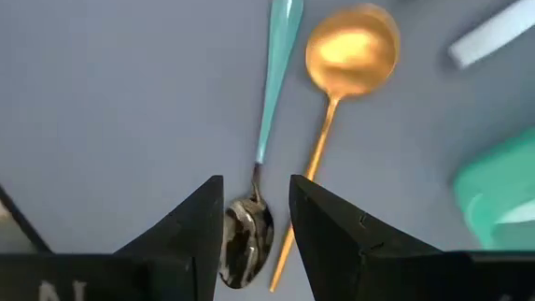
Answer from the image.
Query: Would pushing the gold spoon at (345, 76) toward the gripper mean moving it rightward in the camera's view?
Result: No.
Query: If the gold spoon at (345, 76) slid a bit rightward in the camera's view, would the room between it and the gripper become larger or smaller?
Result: Larger.
